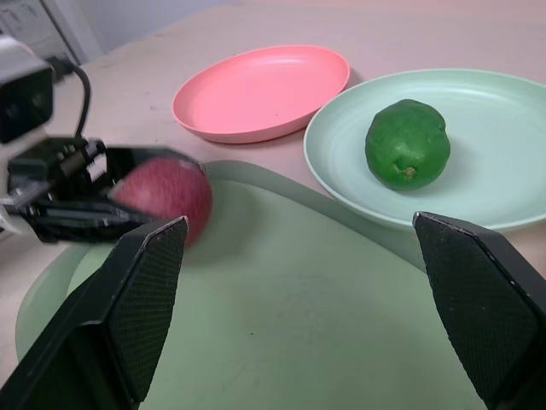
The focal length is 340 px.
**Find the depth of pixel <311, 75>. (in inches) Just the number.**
15.2

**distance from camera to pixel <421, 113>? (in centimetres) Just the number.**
21.0

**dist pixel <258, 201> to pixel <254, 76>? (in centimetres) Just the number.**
22.9

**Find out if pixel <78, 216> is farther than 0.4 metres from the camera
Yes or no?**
no

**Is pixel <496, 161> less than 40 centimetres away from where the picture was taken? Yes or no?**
yes

